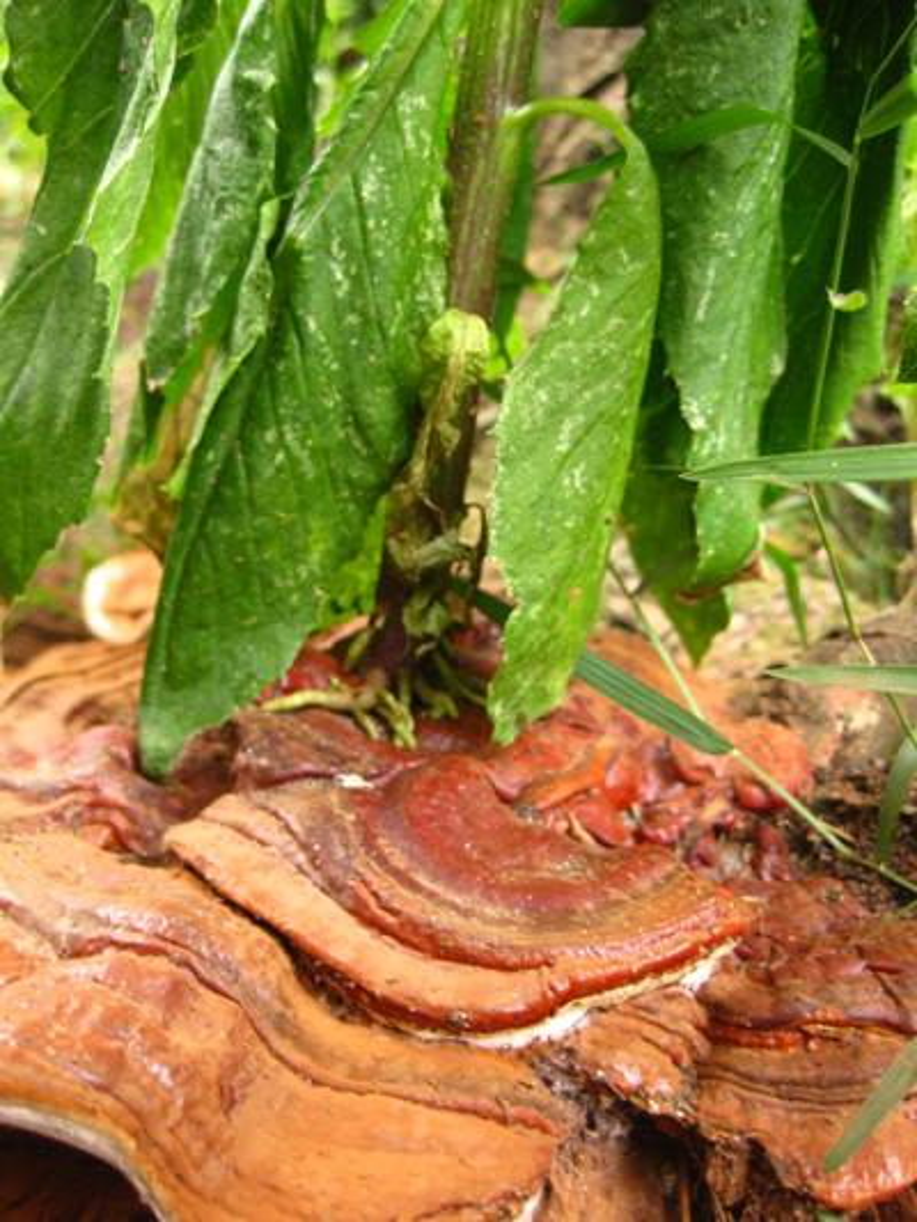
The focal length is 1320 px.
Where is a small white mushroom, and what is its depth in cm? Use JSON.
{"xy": [122, 597], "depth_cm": 33.5}
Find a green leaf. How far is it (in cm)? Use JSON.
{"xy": [571, 445], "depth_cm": 19.8}
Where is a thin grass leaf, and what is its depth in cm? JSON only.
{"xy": [620, 686], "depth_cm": 23.4}
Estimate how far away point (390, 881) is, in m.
0.196
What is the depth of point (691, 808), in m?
0.243
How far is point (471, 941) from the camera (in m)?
0.189
